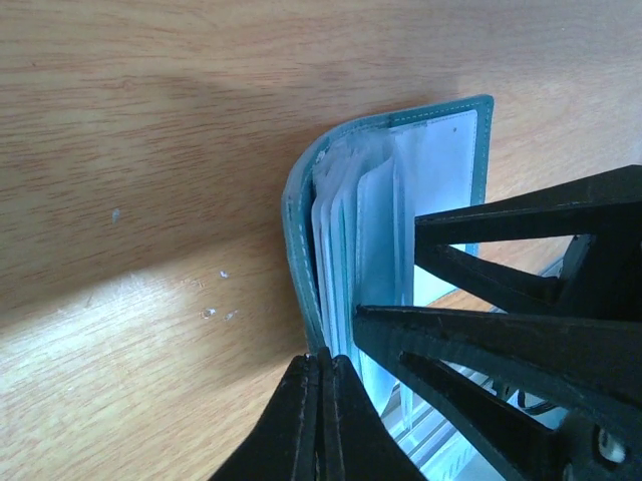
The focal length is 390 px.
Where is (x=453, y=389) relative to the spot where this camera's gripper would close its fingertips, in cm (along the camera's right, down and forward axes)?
(3.9, 1.0, 1.7)

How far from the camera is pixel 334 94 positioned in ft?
0.46

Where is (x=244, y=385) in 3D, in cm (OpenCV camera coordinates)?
(-2.9, 5.8, 15.5)

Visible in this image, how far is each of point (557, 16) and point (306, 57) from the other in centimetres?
19.2

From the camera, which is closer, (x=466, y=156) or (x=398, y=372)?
(x=398, y=372)

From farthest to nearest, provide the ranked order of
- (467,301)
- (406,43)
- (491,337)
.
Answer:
(467,301) → (406,43) → (491,337)

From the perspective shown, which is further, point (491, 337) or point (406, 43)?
point (406, 43)

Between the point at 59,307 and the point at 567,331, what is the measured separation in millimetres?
123

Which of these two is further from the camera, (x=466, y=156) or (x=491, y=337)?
(x=466, y=156)

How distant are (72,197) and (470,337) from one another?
0.10 m

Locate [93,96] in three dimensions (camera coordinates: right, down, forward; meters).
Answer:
(-0.054, -0.034, 0.093)

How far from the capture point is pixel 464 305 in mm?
268

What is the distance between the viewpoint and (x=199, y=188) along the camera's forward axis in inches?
4.63

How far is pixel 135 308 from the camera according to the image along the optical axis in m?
0.12

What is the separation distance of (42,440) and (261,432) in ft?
0.29

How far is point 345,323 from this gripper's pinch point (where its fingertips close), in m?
0.02

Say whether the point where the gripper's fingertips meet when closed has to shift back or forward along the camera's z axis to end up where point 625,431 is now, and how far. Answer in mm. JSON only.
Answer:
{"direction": "back", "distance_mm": 24}

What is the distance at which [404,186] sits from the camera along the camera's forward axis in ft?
0.41

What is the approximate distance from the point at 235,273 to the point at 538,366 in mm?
93

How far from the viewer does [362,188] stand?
0.11m

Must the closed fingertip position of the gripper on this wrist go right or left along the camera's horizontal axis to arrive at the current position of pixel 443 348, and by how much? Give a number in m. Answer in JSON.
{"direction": "right", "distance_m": 0.031}

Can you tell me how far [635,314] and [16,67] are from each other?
0.19 m

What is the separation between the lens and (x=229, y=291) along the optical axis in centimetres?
13.6

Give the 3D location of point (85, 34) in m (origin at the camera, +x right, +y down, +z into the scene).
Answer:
(-0.053, -0.046, 0.088)

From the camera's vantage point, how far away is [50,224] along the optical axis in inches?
3.74

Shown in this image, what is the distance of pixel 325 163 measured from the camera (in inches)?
4.78

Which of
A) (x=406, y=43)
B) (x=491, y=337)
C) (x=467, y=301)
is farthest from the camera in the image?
(x=467, y=301)
